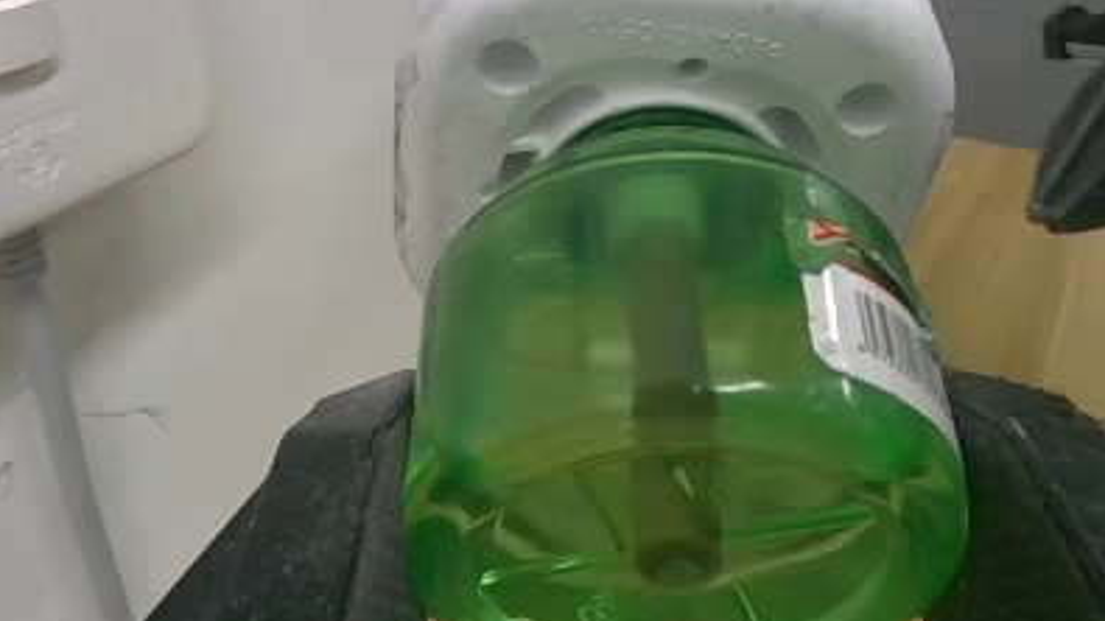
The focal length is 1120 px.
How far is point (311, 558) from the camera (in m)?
0.070
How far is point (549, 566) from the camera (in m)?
0.079
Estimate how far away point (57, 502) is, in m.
0.263
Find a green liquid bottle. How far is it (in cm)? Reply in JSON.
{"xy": [689, 479], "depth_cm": 7.3}
